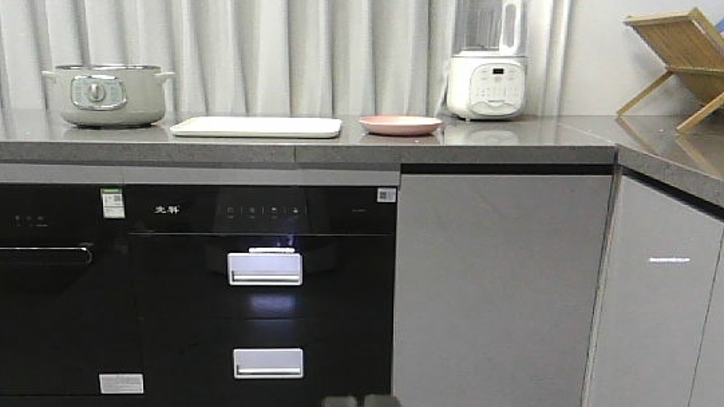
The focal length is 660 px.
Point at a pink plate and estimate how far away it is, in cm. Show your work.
Position in the image: (400, 125)
Edge pixels: (362, 125), (440, 125)
Size in pixels = 440 - 362 = 78 px
Actual size ≈ 18.4 cm
Distance = focal length × actual size / size in pixels = 660 × 18.4 / 78 = 155.7 cm
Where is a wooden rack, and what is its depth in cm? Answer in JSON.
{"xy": [703, 66], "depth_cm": 168.2}
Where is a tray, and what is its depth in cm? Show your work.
Position in the image: (256, 125)
Edge pixels: (171, 127), (340, 127)
Size in pixels = 340 - 171 = 169 px
Actual size ≈ 38.5 cm
Distance = focal length × actual size / size in pixels = 660 × 38.5 / 169 = 150.4 cm
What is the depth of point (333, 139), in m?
1.464
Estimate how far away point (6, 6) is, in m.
1.888
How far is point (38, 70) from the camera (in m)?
1.955
